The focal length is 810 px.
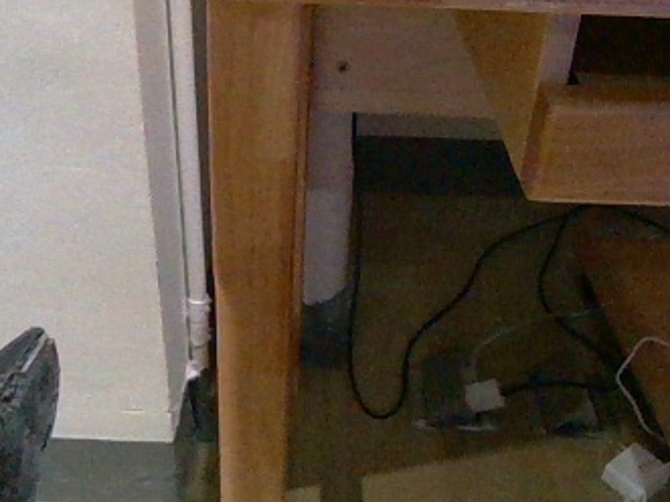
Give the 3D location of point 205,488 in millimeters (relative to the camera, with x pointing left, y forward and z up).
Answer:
(154, 970, -280)

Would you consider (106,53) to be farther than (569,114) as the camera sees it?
Yes

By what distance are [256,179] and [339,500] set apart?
0.72m

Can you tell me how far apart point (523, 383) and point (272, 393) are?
0.79 meters

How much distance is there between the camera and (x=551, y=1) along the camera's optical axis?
0.29m

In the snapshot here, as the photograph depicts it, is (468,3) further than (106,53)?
No

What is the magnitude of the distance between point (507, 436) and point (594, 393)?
15.8 centimetres

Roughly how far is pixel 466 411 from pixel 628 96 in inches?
32.99

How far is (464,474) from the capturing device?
103.2cm

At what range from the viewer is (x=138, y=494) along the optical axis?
3.077 feet

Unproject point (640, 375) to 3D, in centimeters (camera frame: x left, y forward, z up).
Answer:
(-41.4, 112.3, -16.8)

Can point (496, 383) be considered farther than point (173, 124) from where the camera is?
Yes

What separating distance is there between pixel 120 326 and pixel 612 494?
2.077 ft

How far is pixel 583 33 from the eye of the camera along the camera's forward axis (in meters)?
0.36

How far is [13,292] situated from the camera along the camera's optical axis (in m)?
0.76

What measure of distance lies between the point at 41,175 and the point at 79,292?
0.13m

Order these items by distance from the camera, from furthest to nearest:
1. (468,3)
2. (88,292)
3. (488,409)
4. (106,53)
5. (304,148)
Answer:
(488,409) > (88,292) > (106,53) > (304,148) > (468,3)

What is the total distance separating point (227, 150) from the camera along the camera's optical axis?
0.34 m

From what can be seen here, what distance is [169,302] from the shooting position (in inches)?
31.81

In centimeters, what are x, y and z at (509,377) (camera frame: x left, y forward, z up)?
(-24.8, 117.9, -17.9)

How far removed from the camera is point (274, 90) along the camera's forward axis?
0.32m

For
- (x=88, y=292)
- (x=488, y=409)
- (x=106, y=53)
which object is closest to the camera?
(x=106, y=53)

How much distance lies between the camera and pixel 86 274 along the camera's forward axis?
2.481 ft
